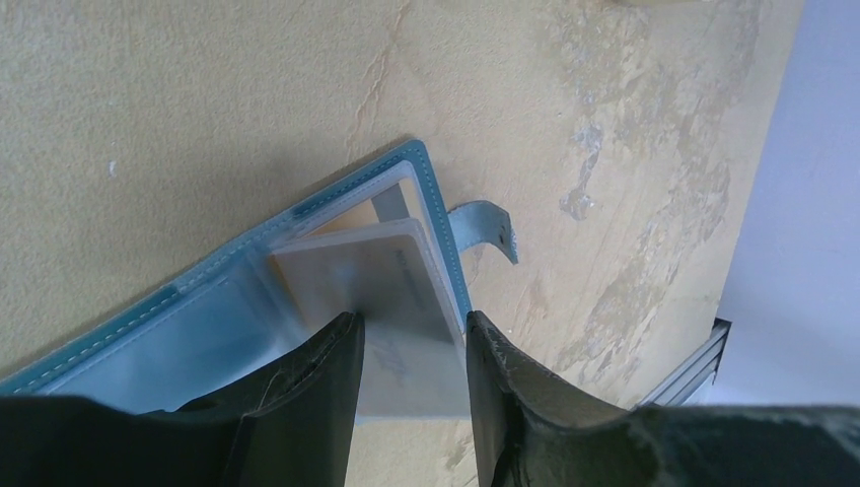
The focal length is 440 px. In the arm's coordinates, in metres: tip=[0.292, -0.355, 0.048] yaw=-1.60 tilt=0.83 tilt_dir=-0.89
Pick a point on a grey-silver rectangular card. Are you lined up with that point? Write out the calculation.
Grey-silver rectangular card: at (355, 265)
Going straight down, the gripper lands at: (413, 321)
Offset right in the picture ≈ -0.017 m
Offset up in the picture ≈ 0.023 m
Picture right, in the arm's axes = (cos(yaw), sin(yaw)) = (cos(-1.60), sin(-1.60)) = (-0.029, -1.000)
Picture up, in the arm's axes = (-sin(yaw), cos(yaw)) = (1.000, -0.029)
Move = offset right × picture right + offset up × picture up = -0.017 × (-0.029, -1.000) + 0.023 × (1.000, -0.029) = (0.023, 0.016) m
Goal = tip + move = (0.292, -0.355) + (0.023, 0.016) = (0.315, -0.339) m
Length of the move = √(0.023² + 0.016²) = 0.028 m
Lined up (within 0.02 m)? 0.028 ≥ 0.02, so no
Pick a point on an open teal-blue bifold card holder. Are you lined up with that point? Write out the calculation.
Open teal-blue bifold card holder: at (184, 330)
Going straight down, the gripper lands at: (413, 321)
Offset right in the picture ≈ -0.063 m
Offset up in the picture ≈ 0.004 m
Picture right, in the arm's axes = (cos(yaw), sin(yaw)) = (cos(-1.60), sin(-1.60)) = (-0.029, -1.000)
Picture up, in the arm's axes = (-sin(yaw), cos(yaw)) = (1.000, -0.029)
Move = offset right × picture right + offset up × picture up = -0.063 × (-0.029, -1.000) + 0.004 × (1.000, -0.029) = (0.006, 0.063) m
Goal = tip + move = (0.292, -0.355) + (0.006, 0.063) = (0.298, -0.292) m
Length of the move = √(0.006² + 0.063²) = 0.063 m
Lined up (within 0.02 m)? 0.063 ≥ 0.02, so no
